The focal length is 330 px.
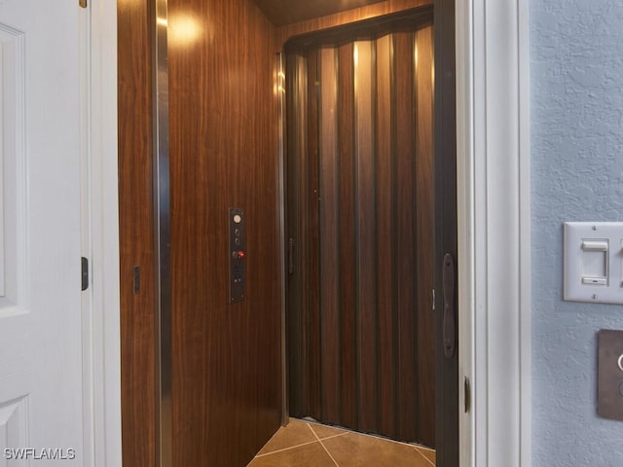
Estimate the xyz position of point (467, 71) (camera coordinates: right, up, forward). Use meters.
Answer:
(0.24, 0.25, 0.52)

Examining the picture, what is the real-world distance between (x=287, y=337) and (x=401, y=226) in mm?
1003

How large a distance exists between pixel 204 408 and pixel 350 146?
5.13ft

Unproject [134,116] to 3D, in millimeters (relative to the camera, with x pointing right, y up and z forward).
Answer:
(-603, 400, 1131)

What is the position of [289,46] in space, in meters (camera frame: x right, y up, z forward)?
(-0.14, 1.19, 2.10)

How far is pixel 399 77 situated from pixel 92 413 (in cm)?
204

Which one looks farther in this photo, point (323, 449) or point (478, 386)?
point (323, 449)

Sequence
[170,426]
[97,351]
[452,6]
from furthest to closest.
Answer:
[170,426] > [97,351] > [452,6]

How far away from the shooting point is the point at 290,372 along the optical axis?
215 centimetres

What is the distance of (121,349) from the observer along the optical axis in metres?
1.09

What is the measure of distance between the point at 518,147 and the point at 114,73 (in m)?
1.14

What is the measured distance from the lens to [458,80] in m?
0.56

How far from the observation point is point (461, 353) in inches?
22.5

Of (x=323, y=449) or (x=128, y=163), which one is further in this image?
(x=323, y=449)

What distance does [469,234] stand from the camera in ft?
1.69

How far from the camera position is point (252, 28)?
6.01ft

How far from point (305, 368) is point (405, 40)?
6.71 feet

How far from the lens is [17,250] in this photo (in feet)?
2.65

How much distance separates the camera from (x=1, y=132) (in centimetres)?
78

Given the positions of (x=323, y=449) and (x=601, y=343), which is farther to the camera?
(x=323, y=449)

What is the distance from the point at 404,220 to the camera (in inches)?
74.4

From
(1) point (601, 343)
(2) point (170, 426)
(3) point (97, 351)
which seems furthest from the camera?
(2) point (170, 426)

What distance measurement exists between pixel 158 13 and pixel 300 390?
6.87ft
